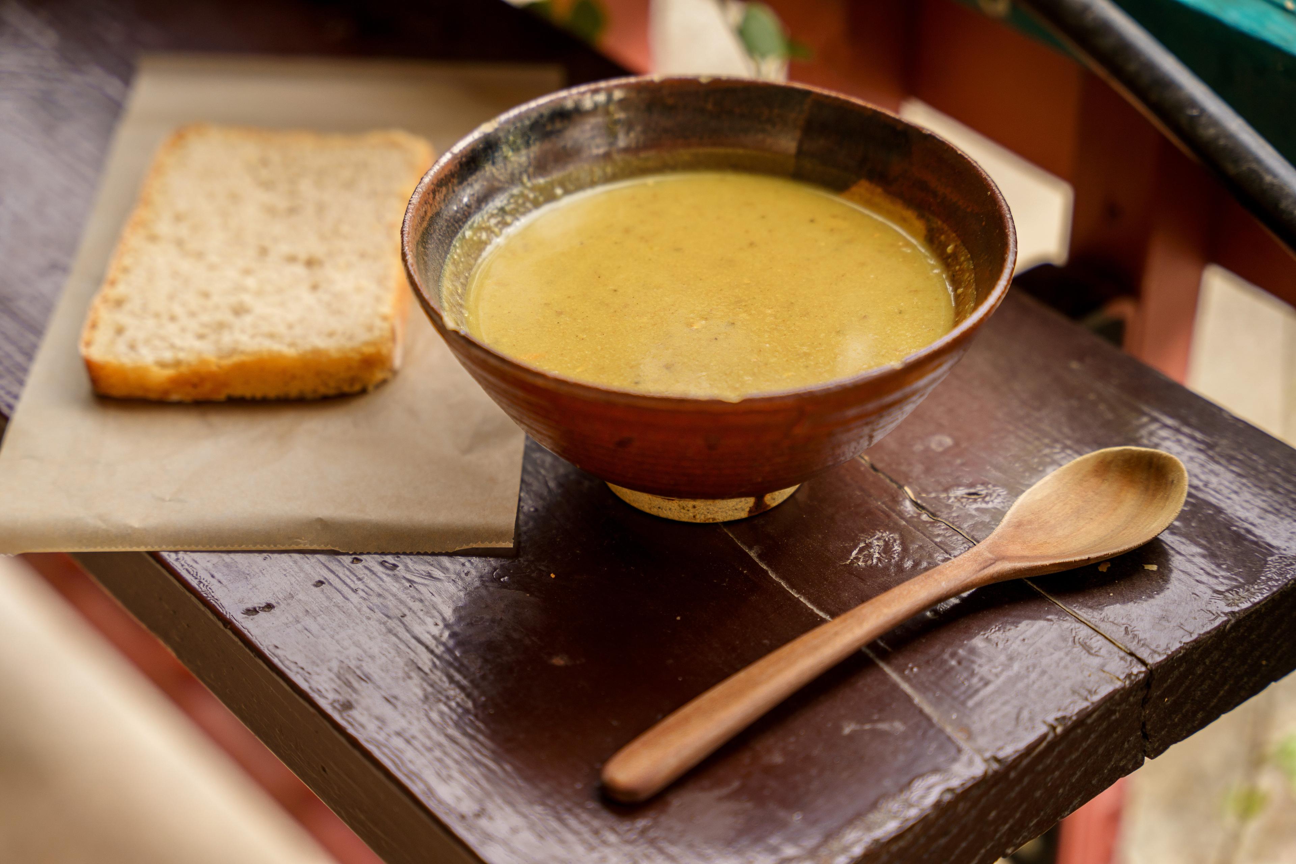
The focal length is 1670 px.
| distant one of the bowl foot ring, the glazed bowl rim | the bowl foot ring |
| true width of the slice of bread | 9.4 cm |
| the glazed bowl rim span | 13.4 cm |
| distant one of the wooden spoon, the slice of bread | the slice of bread |
